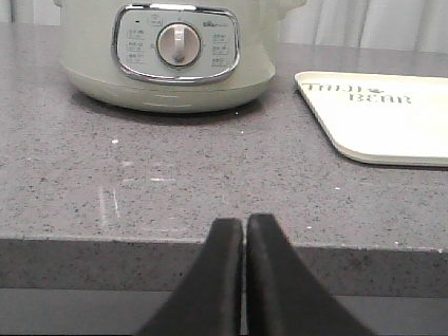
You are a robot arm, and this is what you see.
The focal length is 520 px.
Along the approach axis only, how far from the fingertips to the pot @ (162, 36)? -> approximately 36.9 cm
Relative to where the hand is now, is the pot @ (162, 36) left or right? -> left
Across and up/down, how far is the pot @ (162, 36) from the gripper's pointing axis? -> left by 6.5 cm / down by 3.3 cm
